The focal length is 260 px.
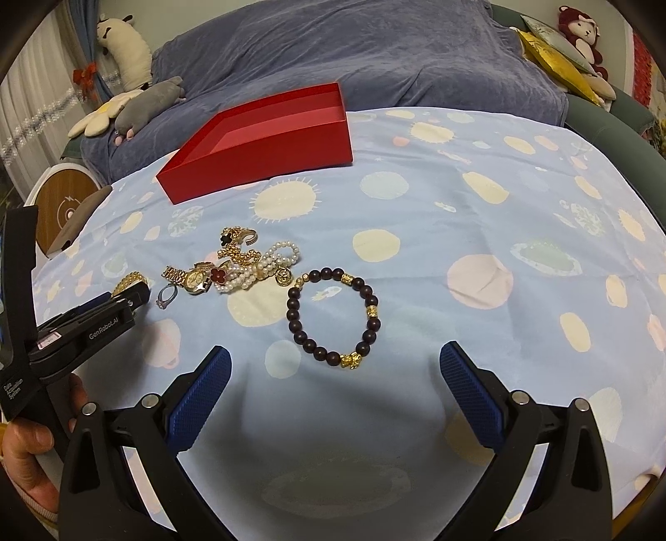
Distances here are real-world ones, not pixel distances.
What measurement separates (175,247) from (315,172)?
16.5 centimetres

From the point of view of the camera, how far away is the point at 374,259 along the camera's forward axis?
17.8 cm

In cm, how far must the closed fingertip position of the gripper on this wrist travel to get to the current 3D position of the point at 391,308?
4.3

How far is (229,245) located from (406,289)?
0.491 ft

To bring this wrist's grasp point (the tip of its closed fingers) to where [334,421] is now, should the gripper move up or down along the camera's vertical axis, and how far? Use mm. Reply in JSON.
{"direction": "down", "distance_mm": 42}

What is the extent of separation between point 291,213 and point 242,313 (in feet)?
0.333

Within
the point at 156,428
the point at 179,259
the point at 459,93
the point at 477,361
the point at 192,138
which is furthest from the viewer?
the point at 459,93

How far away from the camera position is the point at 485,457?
0.286 feet

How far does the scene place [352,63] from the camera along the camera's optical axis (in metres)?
0.727

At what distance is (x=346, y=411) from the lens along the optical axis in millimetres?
118

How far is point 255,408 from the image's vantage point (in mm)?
124

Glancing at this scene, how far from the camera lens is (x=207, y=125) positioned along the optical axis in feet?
1.180

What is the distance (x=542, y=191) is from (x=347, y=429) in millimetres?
291

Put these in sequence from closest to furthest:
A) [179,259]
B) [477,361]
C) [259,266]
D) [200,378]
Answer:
[200,378] → [477,361] → [259,266] → [179,259]

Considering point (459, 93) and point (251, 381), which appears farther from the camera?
point (459, 93)

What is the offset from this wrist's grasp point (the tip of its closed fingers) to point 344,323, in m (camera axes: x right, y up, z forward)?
(0.005, 0.005, 0.022)

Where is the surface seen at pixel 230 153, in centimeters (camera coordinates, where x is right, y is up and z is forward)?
(-10.9, 12.4, 23.8)

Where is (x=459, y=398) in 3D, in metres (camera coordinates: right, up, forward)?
(0.053, -0.054, 0.089)

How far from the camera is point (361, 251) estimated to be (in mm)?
184

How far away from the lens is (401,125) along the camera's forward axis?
320 mm

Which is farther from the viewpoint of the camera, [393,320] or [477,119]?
[477,119]

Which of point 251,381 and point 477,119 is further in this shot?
point 477,119

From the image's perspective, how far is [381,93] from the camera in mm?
672

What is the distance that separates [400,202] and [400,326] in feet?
0.383

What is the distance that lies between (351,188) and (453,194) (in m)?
0.097

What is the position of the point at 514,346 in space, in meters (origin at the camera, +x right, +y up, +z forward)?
(0.108, -0.046, 0.120)

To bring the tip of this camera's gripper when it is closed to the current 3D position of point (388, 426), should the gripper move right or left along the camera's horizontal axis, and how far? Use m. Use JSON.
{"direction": "right", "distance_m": 0.027}
